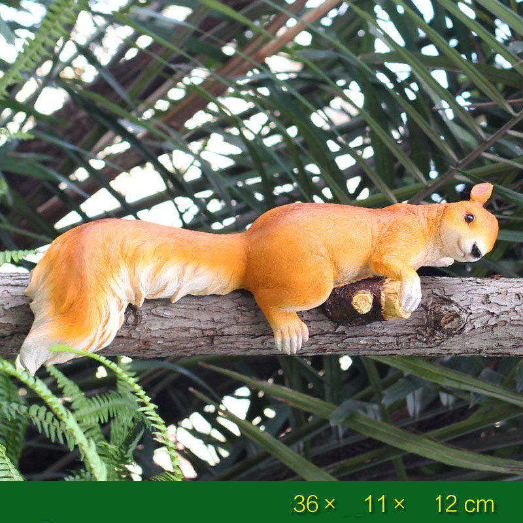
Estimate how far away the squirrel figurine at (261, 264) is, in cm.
308.3
